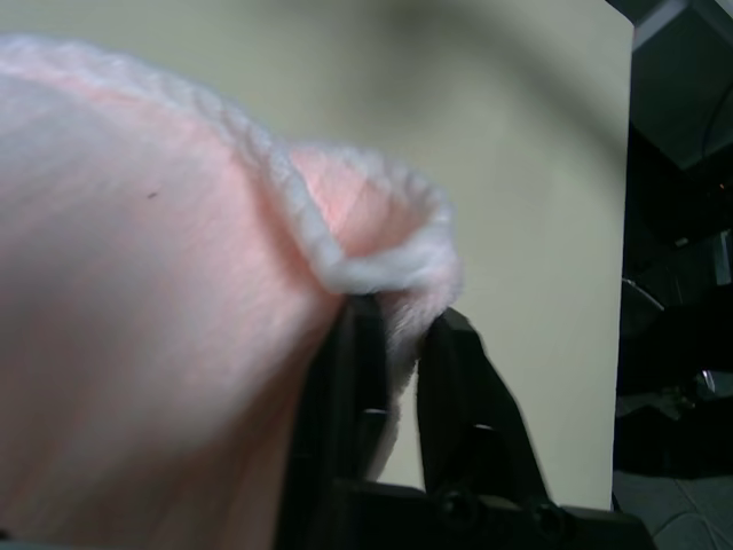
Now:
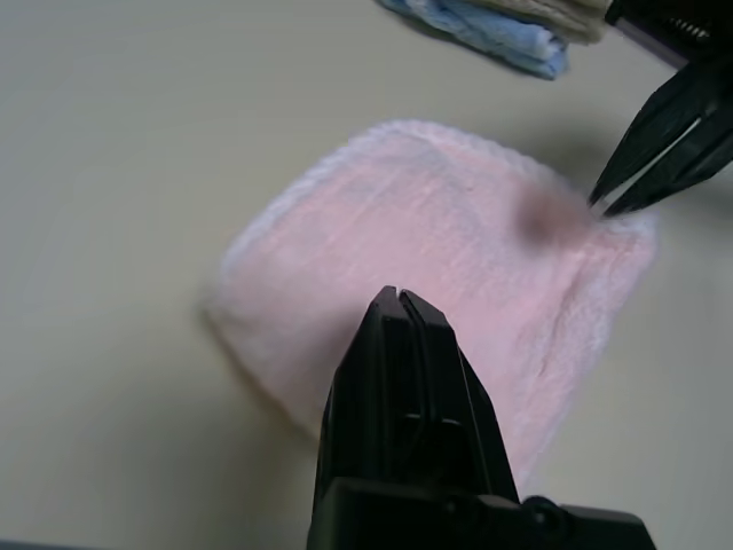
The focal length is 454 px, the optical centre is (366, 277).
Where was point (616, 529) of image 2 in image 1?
on the gripper
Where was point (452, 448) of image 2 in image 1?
on the gripper
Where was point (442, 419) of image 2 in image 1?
on the gripper
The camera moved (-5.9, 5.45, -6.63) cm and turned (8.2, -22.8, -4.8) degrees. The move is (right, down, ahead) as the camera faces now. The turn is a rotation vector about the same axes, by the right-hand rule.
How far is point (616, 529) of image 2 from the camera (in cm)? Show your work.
In image 1: it moves with the camera, so can't triangulate
Estimated depth ≈ 6.2 cm
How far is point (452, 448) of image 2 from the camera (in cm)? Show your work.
In image 1: it moves with the camera, so can't triangulate
Estimated depth ≈ 7.8 cm
